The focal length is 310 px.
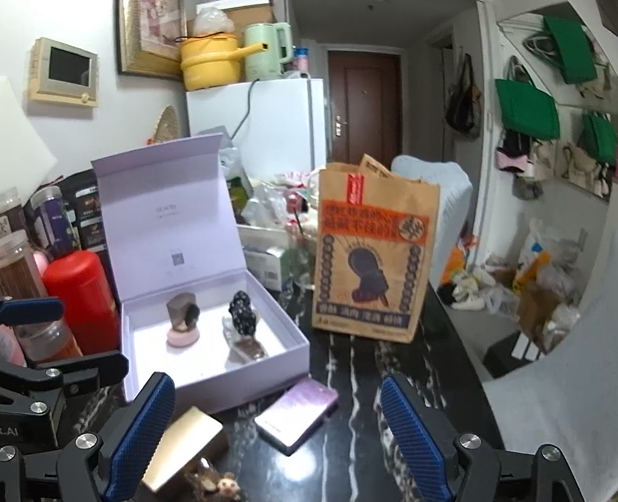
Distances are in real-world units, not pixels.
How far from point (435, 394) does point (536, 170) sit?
1.93 m

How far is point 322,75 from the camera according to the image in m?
3.52

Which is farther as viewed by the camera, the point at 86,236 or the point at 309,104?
the point at 309,104

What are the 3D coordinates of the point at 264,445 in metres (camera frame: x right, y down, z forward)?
(-0.044, 0.204, 0.281)

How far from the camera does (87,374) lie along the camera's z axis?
11.0 centimetres

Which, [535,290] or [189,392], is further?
[535,290]

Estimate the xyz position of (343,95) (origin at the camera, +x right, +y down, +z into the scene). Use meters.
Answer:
(0.470, -1.990, 3.616)

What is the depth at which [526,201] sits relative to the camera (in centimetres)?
176.6

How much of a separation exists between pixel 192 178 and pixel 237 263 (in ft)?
0.56

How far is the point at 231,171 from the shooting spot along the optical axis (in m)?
0.73

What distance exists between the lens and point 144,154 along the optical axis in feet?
1.46

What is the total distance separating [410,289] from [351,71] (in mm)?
3880

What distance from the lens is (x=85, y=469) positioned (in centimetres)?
4.9

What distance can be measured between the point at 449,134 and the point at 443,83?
1.790ft

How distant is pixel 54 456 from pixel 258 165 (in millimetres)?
1147

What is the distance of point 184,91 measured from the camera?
3.857 feet

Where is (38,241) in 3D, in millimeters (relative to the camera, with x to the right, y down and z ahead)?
(-437, -32, 368)

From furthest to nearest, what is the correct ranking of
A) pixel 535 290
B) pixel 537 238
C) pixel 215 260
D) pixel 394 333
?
pixel 537 238 → pixel 535 290 → pixel 215 260 → pixel 394 333

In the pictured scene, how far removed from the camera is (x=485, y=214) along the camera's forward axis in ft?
6.05

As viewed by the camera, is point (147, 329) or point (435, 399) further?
point (147, 329)

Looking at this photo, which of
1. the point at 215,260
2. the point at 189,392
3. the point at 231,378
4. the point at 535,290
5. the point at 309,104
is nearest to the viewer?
the point at 189,392

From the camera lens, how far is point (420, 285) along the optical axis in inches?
15.64

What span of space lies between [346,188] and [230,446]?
0.33 metres
